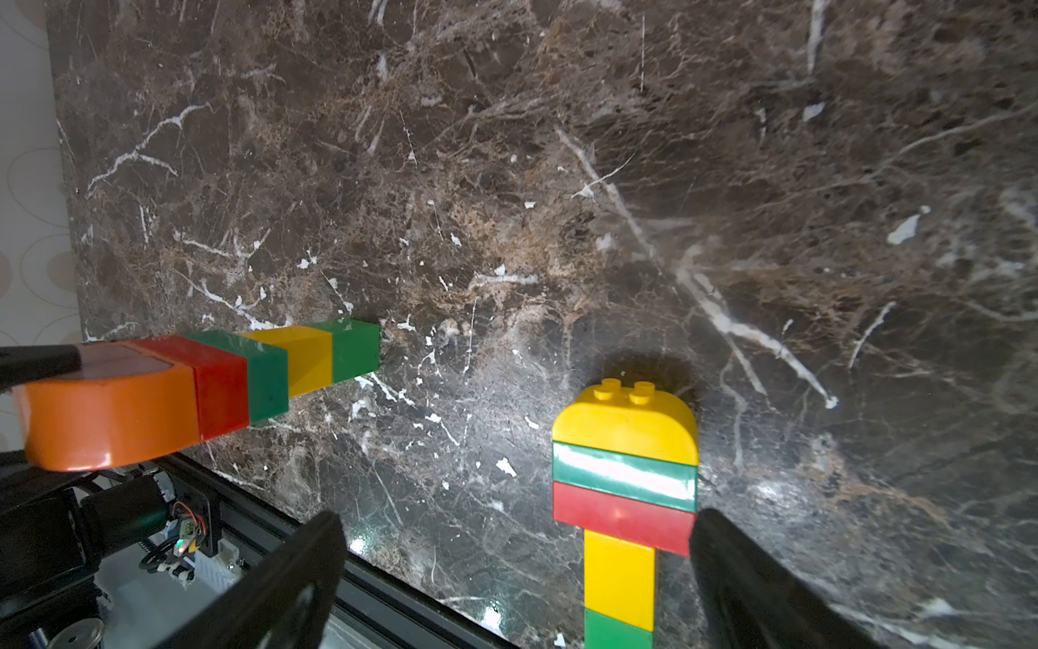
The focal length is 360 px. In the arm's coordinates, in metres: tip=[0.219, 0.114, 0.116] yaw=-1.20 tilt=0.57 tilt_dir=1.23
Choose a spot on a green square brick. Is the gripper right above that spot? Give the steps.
Green square brick: pixel (354, 336)
Going straight down, the gripper lands at: (595, 426)
Gap right in the picture ≈ -0.164 m
Gap up in the picture ≈ 0.025 m
Picture right, in the arm's axes = (cos(yaw), sin(yaw)) = (cos(-1.20), sin(-1.20)) = (0.362, -0.932)
Picture up, in the arm's axes = (-sin(yaw), cos(yaw)) = (0.932, 0.362)
Move = gap right * picture right + gap up * picture up = -0.164 * (0.362, -0.932) + 0.025 * (0.932, 0.362) = (-0.036, 0.162) m
Target = tip + move = (0.219, 0.114) + (-0.036, 0.162) = (0.183, 0.276) m
Length of the move = sqrt((-0.036)^2 + 0.162^2) = 0.166 m
Lined up (within 0.02 m)? 0.166 >= 0.02, so no
